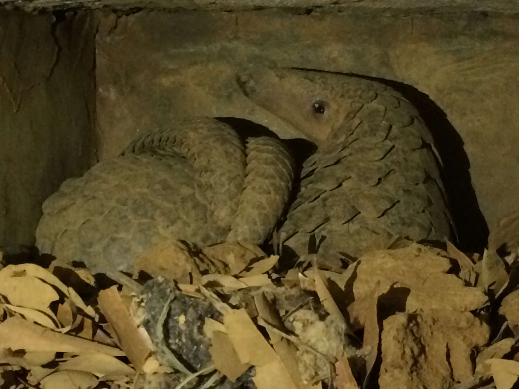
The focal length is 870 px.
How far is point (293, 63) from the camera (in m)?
1.253
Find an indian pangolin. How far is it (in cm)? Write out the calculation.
Position in the image: (169, 196)
Opposite edges: (36, 232), (291, 163)
Size in the image = √((291 − 36)² + (232 − 163)²) = 264 px
Real size ≈ 32.0 cm
Depth = focal length × real size ÷ size in the image = 870 × 32.0 ÷ 264 = 105.5 cm
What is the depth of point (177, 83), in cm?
128.9
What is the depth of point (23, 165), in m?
1.090
